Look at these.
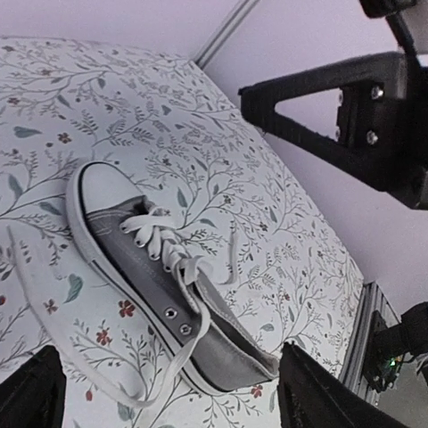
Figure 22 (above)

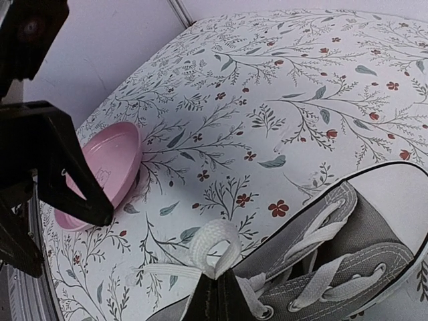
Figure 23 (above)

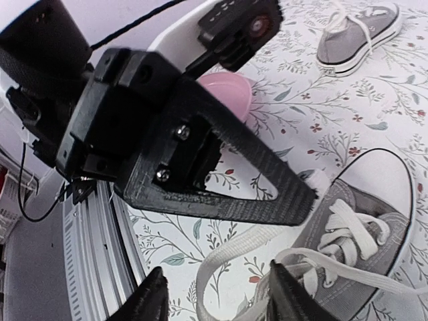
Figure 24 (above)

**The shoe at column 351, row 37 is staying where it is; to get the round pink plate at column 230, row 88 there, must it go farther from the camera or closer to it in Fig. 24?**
closer

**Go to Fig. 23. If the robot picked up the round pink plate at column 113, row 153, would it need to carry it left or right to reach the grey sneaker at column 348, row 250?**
right

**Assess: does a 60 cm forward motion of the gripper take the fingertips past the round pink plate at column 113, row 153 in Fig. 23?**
yep

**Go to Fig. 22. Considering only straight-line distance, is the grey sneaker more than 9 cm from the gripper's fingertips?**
yep

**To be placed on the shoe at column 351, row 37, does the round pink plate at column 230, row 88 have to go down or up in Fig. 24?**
up

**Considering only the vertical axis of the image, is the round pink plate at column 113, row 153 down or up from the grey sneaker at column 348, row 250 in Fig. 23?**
up

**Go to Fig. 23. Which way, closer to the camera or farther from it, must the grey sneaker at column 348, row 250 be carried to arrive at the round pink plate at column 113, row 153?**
farther

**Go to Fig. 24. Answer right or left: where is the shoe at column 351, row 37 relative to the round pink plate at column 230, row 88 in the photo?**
right

